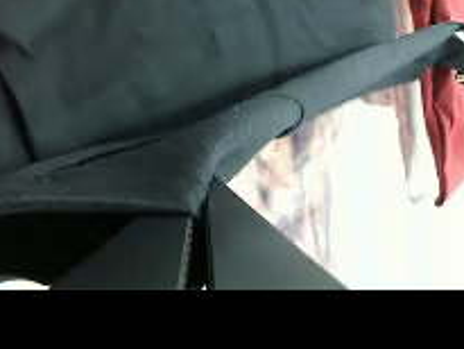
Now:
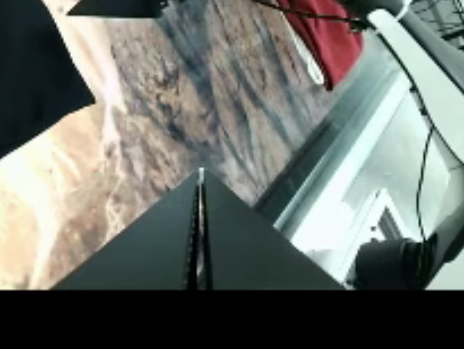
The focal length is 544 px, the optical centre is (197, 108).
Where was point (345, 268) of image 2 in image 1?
out of view
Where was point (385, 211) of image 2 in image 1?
out of view
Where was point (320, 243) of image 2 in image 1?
out of view
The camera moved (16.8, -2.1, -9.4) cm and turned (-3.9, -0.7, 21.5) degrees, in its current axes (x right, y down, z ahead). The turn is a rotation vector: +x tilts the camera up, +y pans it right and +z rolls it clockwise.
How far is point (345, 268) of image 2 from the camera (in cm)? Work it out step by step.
Same point in image 1: out of view, so can't triangulate
Depth ≈ 78.9 cm
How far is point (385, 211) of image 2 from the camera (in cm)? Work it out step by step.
Same point in image 1: out of view, so can't triangulate
Depth ≈ 94.5 cm
